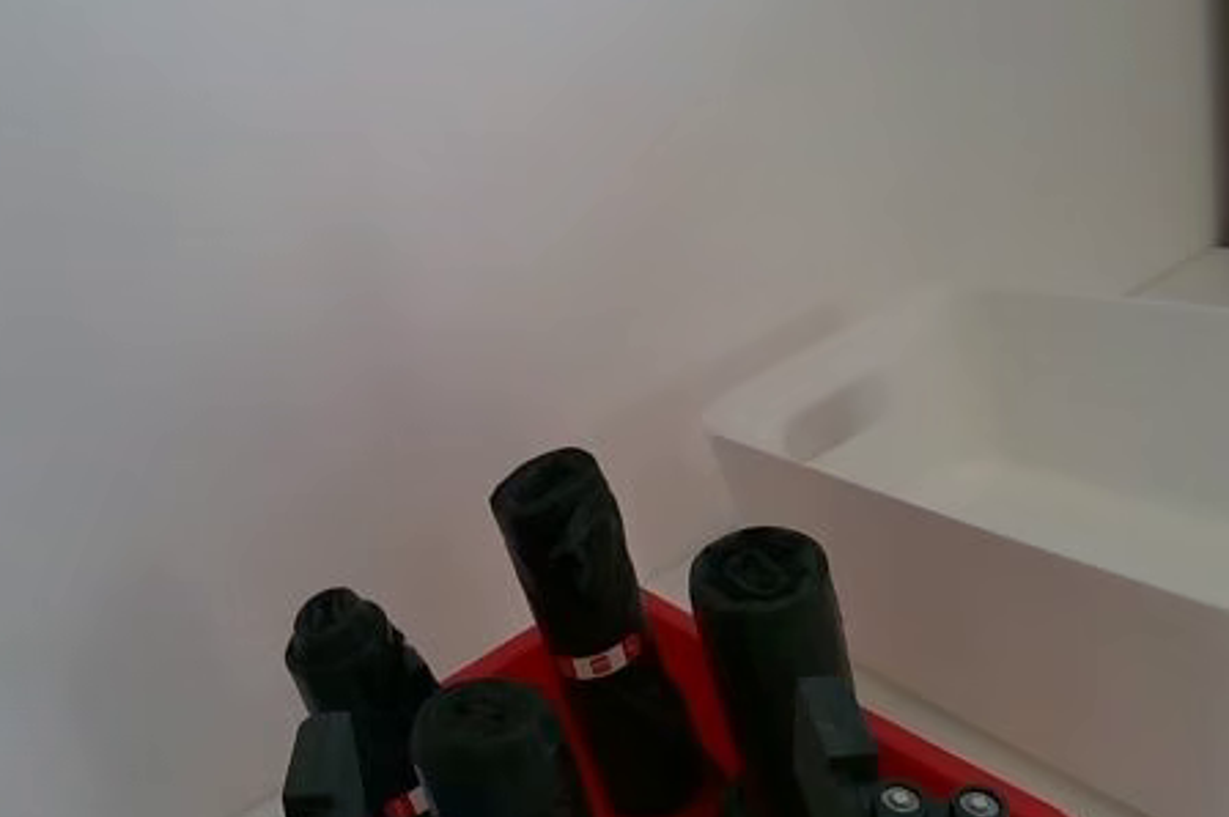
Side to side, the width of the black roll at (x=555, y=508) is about 3.8 centimeters.
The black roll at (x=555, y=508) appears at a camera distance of 39.1 centimeters.
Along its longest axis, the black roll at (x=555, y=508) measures 15.8 centimeters.
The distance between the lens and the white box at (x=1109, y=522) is 54.2 centimeters.
